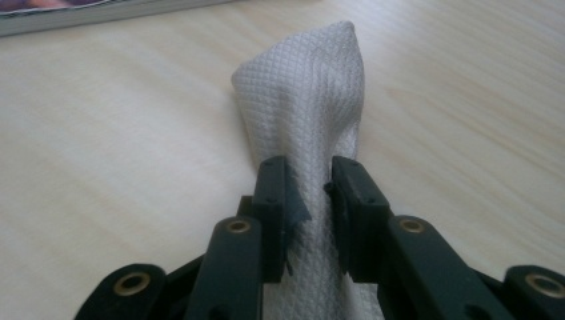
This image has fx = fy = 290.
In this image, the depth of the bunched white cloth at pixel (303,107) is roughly 3.9 inches.
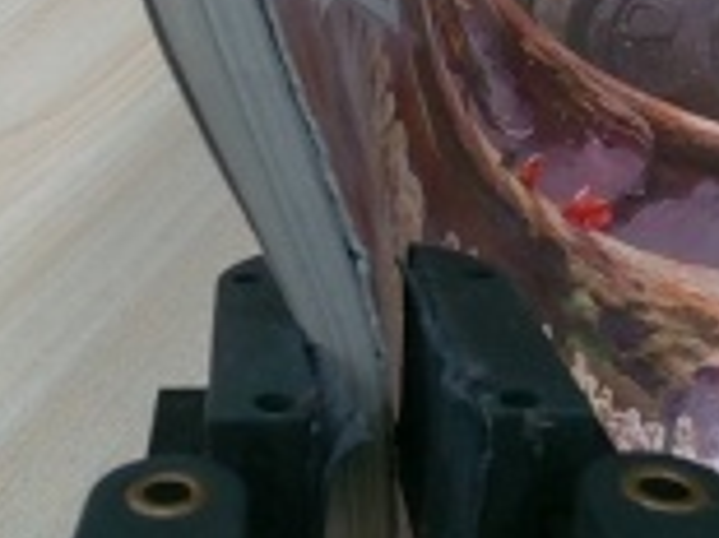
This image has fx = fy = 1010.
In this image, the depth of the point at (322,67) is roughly 3.3 inches.
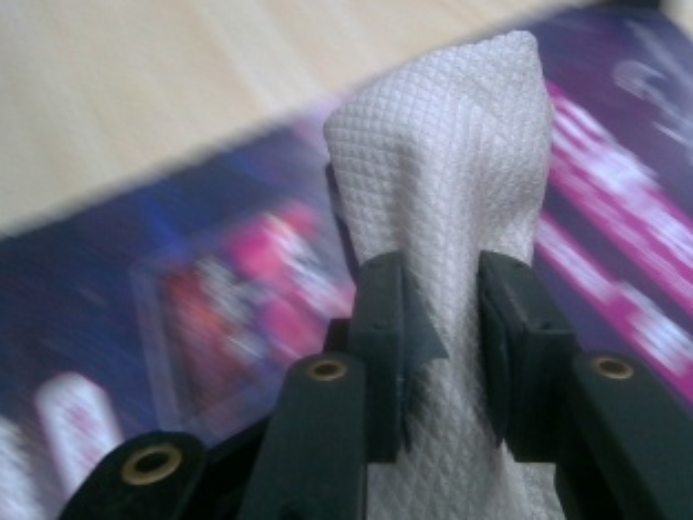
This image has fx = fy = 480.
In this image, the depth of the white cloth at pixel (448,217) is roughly 3.4 inches.
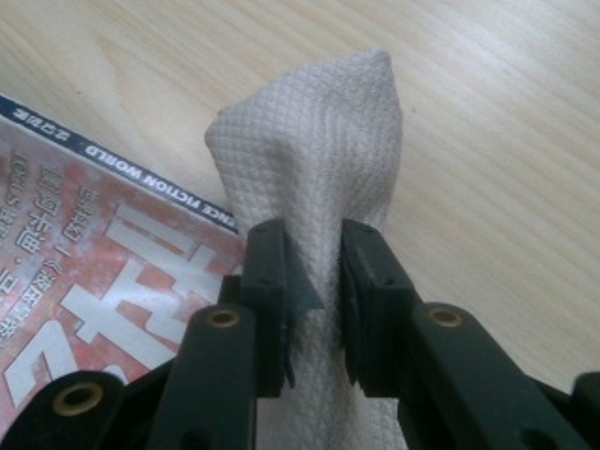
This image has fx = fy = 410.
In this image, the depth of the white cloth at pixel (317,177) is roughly 3.6 inches.
